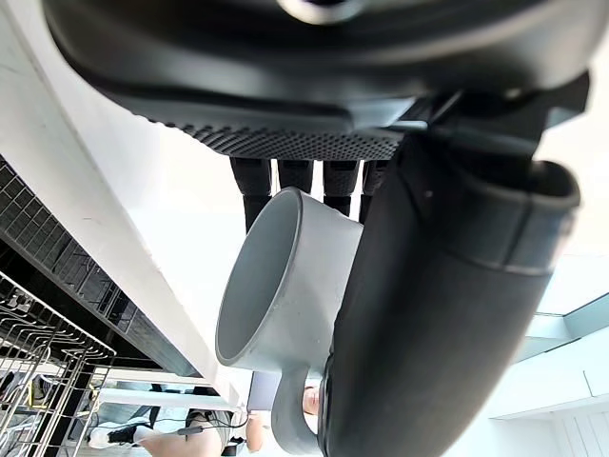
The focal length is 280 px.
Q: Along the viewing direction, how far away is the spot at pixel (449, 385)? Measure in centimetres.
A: 5.7
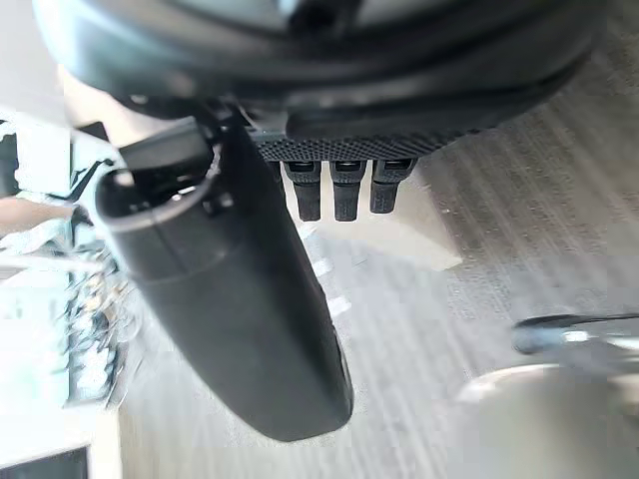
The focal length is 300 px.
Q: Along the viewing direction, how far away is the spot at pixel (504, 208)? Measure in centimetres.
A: 60.1
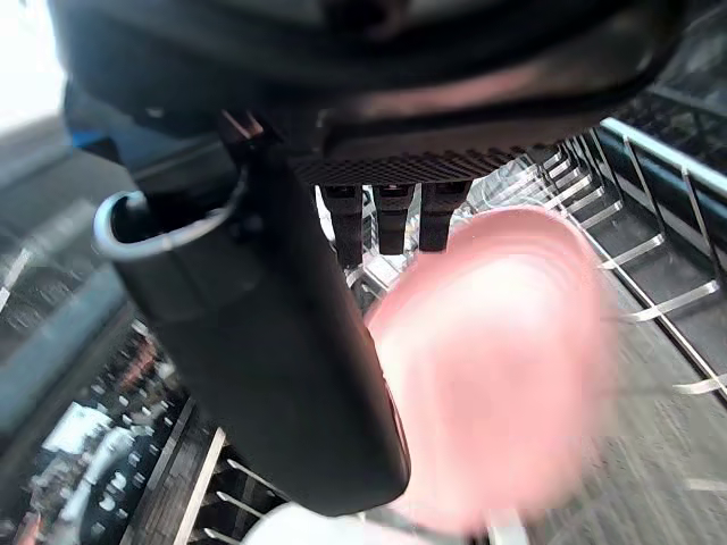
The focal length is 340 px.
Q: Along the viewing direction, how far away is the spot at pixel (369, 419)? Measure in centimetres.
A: 6.9
